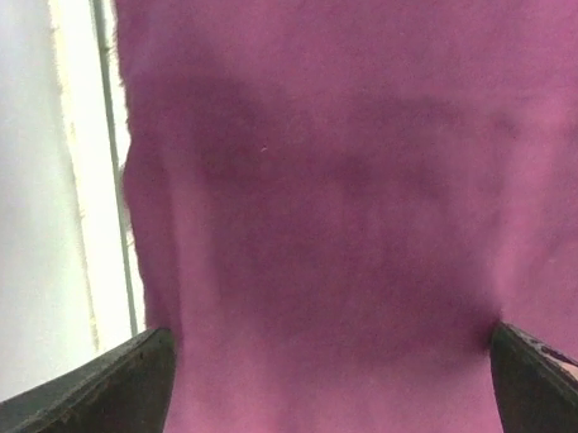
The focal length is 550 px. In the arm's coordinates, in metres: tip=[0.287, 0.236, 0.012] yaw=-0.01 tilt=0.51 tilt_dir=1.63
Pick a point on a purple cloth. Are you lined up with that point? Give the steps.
Purple cloth: at (453, 147)
Spot straight below the gripper: (330, 333)
Error right in the image ≈ 0.029 m
Error up in the image ≈ 0.051 m
Image right, in the arm's axes = (cos(yaw), sin(yaw)) = (cos(-0.01), sin(-0.01)) = (1.000, -0.010)
Image up, in the arm's axes = (-sin(yaw), cos(yaw)) = (0.010, 1.000)
Move = error right × image right + error up × image up = 0.029 × (1.000, -0.010) + 0.051 × (0.010, 1.000) = (0.030, 0.051) m
New position = tip + move = (0.287, 0.236) + (0.030, 0.051) = (0.317, 0.287) m
Length of the move = √(0.030² + 0.051²) = 0.059 m
Lined up (within 0.02 m)? 0.059 ≥ 0.02, so no
